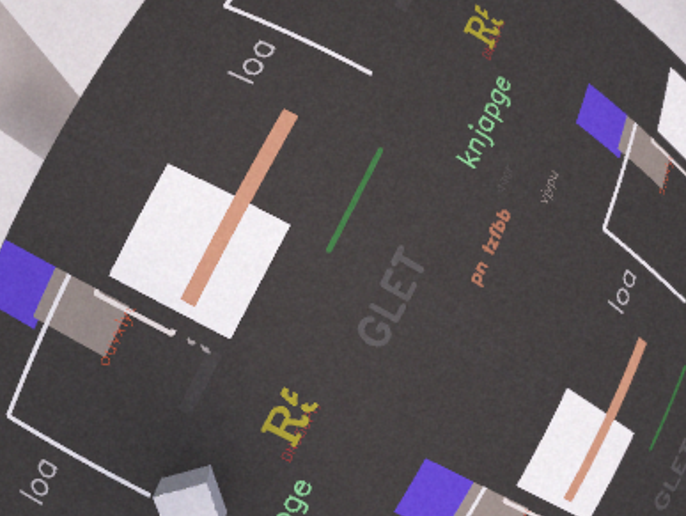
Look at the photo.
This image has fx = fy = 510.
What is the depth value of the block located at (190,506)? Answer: 26.8 centimetres
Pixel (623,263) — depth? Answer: 37.8 centimetres
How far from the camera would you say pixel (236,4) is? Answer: 33.7 centimetres
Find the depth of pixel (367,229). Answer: 33.9 centimetres
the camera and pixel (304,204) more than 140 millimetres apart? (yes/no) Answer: Yes
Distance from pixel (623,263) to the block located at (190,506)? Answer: 37.1 centimetres
